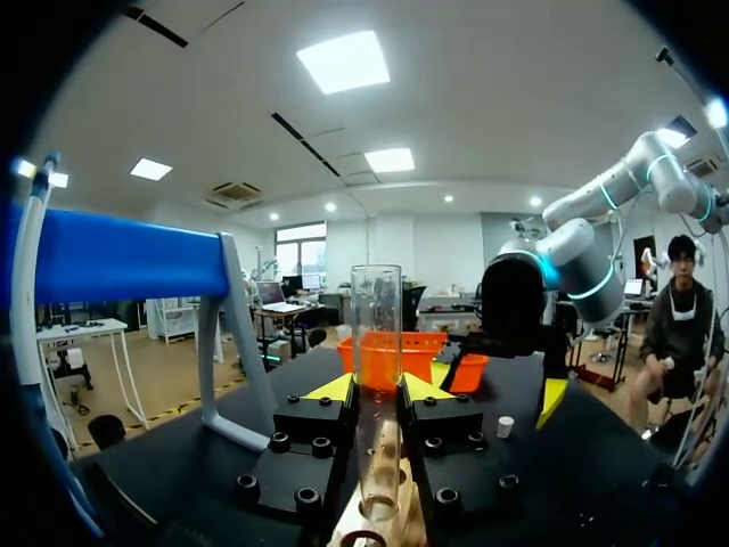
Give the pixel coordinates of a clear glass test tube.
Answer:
(376,388)

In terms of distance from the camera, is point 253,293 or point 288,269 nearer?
point 253,293

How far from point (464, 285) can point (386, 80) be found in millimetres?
4366

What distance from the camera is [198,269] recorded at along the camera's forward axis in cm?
18.7

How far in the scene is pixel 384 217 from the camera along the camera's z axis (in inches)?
208.84

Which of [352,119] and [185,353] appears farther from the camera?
[185,353]

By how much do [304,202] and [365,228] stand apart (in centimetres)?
163.9

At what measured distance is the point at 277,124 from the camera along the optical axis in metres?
1.969

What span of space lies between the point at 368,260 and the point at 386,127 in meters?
3.375

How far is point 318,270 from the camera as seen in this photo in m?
5.611

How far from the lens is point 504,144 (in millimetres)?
2319

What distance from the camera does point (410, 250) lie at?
5202 mm

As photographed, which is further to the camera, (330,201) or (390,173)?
(330,201)

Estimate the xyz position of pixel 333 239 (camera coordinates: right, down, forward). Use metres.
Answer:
(-1.026, -1.076, 5.584)

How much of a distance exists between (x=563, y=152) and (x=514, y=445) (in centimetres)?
353.3

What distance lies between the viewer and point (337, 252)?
18.238ft

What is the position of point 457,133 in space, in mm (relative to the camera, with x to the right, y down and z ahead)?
(928, -1747, 2281)

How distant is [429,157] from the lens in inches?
114.42
